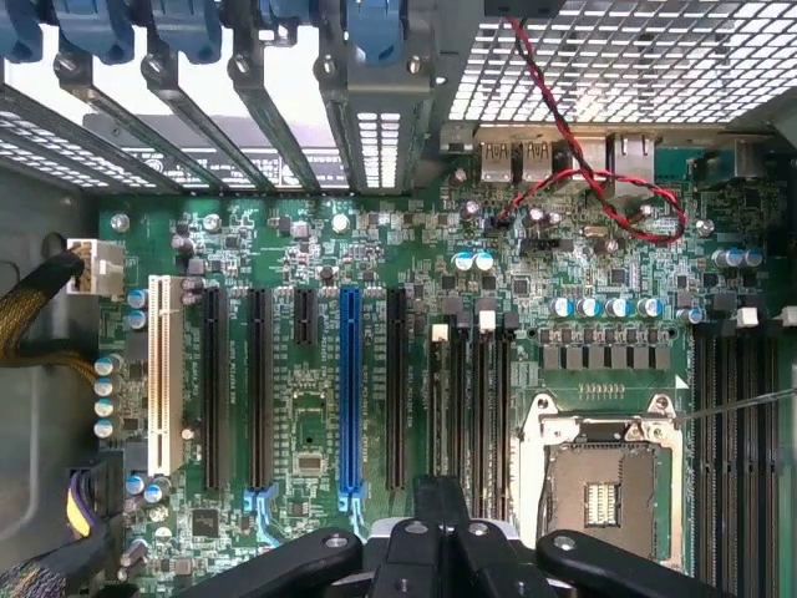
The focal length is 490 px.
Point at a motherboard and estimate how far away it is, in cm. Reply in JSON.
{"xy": [311, 354], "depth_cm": 22.6}
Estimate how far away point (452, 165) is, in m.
0.226
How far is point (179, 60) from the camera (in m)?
0.115
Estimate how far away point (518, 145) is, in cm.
21.3
